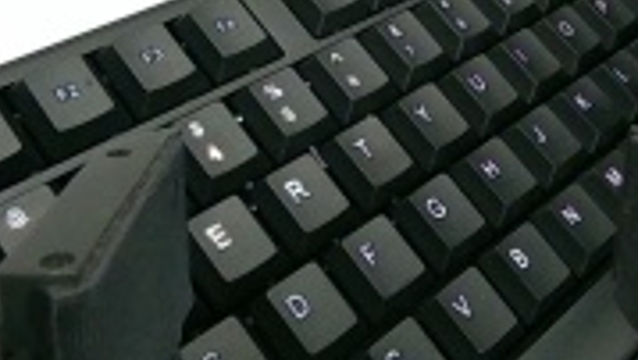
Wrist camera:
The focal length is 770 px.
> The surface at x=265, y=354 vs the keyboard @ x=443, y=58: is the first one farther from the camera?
no
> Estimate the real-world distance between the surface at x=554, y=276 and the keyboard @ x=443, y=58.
Looks like 0.057 metres.
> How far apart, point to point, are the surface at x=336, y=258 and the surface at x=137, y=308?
The distance is about 0.071 metres.
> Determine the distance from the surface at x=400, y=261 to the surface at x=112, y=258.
Just about 0.086 metres.
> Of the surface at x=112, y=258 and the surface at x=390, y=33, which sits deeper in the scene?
The surface at x=390, y=33, I'd say.
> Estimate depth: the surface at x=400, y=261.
Estimated at 0.152 metres.
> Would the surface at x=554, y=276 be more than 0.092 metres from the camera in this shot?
yes
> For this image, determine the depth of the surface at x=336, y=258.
Estimated at 0.150 metres.
